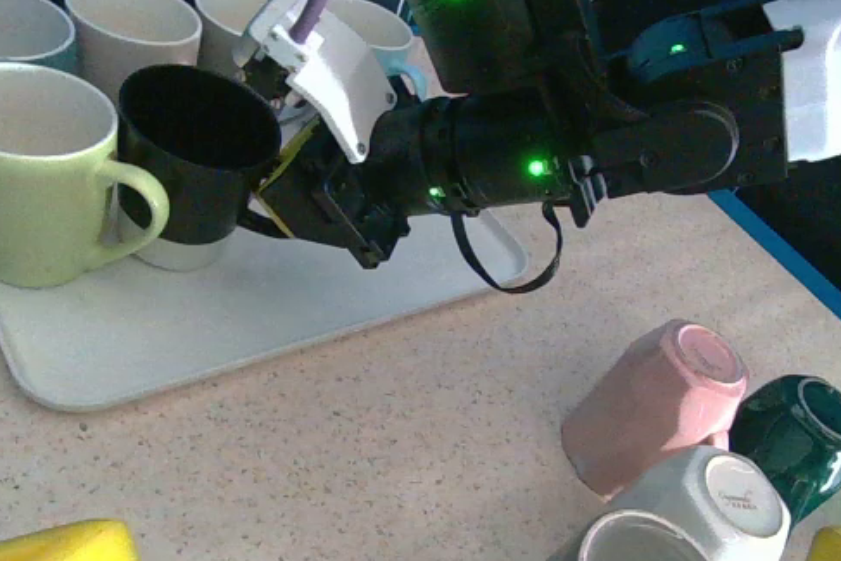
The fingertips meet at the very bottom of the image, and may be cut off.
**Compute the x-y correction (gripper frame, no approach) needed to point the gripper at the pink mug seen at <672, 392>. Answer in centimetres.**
The sideways and vertical offset from the gripper's axis to the pink mug seen at <672, 392> is 11.6 cm to the right and 14.3 cm down.

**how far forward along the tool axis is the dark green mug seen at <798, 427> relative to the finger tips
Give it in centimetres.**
25.6 cm from the fingertips.

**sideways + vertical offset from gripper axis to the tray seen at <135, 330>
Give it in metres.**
To center the tray seen at <135, 330> on the tool axis, the gripper moves 0.197 m to the left and 0.115 m down.

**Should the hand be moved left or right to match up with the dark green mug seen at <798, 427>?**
Confirmed: right.

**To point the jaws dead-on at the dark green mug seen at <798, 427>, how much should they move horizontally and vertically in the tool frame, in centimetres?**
In gripper coordinates, pointing the fingers straight at the dark green mug seen at <798, 427> calls for a shift of 19.3 cm to the right and 16.5 cm down.

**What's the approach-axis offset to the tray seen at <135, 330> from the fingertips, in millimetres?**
275 mm.

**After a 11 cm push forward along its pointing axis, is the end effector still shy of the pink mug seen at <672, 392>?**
yes

